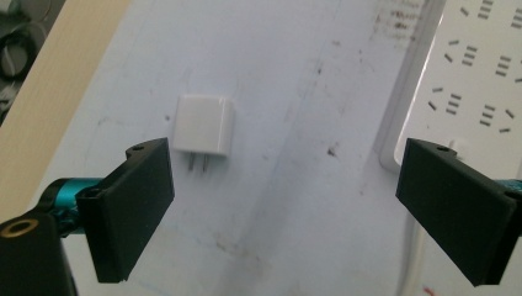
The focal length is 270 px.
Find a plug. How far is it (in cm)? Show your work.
Location: (203, 127)
Edge pixels: (175, 130), (230, 135)
Size in the image = sqrt((230 - 175)^2 + (135 - 130)^2) = 55 px
True size ≈ 4.8 cm
Distance from the camera = focal length * true size / size in the image = 270 * 4.8 / 55 = 23.6 cm
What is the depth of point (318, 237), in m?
0.226
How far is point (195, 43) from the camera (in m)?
0.264
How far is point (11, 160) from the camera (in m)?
0.268
